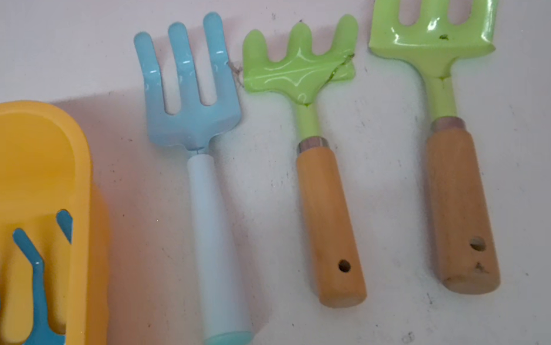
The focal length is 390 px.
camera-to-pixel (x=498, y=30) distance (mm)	314
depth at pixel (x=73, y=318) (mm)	143
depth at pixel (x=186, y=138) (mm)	253
